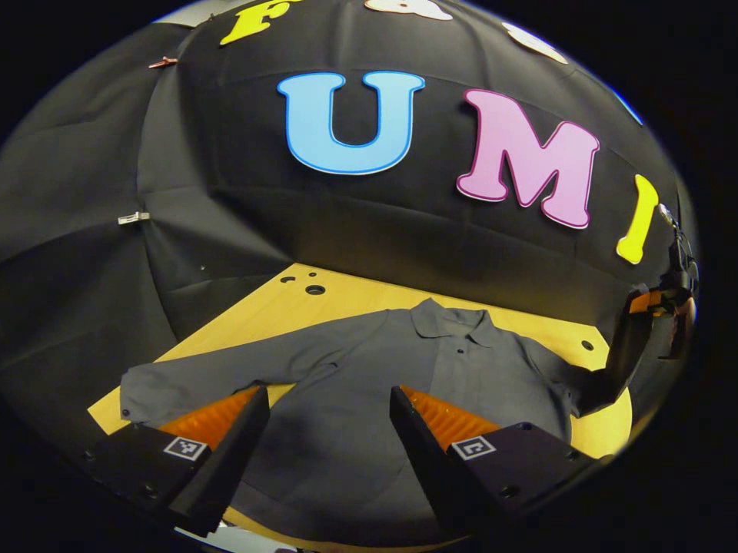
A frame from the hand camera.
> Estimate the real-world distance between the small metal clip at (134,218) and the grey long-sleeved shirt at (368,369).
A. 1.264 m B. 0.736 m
B
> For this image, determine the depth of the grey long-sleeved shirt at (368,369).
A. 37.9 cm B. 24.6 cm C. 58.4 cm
A
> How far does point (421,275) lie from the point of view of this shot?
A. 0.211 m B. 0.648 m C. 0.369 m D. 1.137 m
B
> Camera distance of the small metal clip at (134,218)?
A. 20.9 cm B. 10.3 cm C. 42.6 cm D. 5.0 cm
C
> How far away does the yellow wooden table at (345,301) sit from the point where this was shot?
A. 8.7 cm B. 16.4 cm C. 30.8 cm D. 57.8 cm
D
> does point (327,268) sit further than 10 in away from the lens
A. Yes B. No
A
